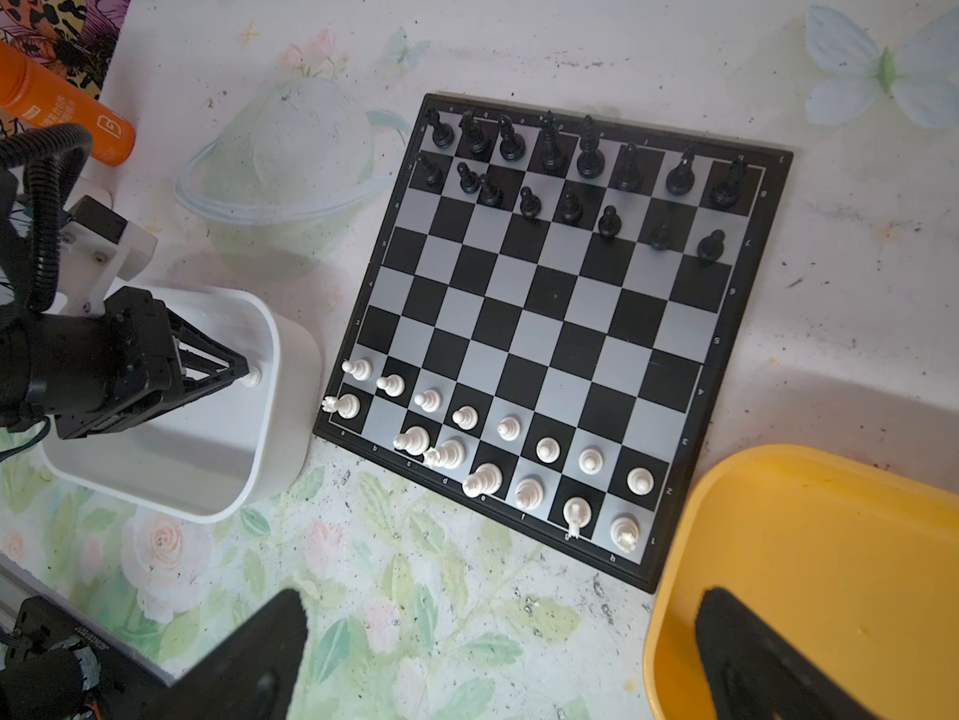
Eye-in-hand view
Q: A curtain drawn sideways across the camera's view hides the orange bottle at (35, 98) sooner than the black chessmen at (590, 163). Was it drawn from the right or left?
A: left
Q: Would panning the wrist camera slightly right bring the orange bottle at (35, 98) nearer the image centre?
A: no
